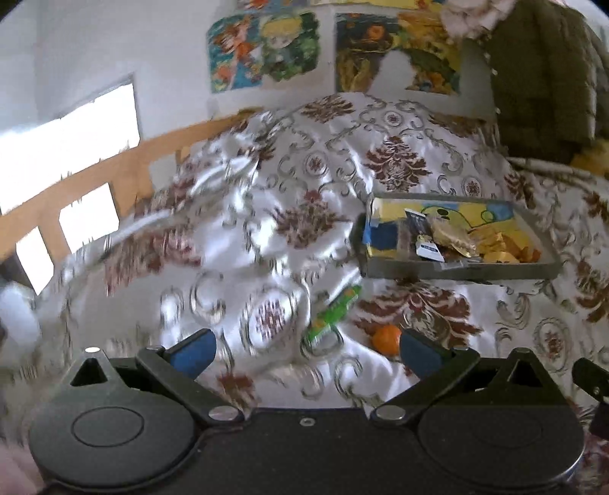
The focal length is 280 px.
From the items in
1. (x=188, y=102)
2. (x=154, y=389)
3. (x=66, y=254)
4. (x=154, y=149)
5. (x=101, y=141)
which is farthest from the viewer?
(x=101, y=141)

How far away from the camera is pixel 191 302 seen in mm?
282

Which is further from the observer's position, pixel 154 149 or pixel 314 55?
pixel 314 55

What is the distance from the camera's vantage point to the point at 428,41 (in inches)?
32.10

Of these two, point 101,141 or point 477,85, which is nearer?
point 477,85

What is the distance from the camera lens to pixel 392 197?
0.597 m

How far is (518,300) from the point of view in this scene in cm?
31.6

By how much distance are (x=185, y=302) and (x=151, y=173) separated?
0.434 metres

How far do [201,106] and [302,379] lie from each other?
1302 millimetres

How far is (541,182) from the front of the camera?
0.562 meters

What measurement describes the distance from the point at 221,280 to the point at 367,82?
1.057 m

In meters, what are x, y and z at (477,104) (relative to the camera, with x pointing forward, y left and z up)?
(0.916, -0.720, 0.674)

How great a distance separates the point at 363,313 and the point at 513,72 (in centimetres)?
90.3

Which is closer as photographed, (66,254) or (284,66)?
(66,254)

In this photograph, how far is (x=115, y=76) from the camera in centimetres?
104.2

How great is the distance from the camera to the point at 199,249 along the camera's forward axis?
14.84 inches

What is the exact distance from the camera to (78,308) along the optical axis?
256 mm

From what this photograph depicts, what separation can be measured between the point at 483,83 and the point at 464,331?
115.0 cm

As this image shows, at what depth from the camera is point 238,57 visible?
38.46 inches

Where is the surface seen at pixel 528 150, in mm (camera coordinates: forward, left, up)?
(632, -683, 345)

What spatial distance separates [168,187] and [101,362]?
1.781 ft

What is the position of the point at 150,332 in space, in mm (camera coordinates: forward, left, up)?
(248, 158, -70)

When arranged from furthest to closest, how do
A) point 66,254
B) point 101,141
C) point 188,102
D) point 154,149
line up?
point 101,141 > point 188,102 > point 154,149 > point 66,254
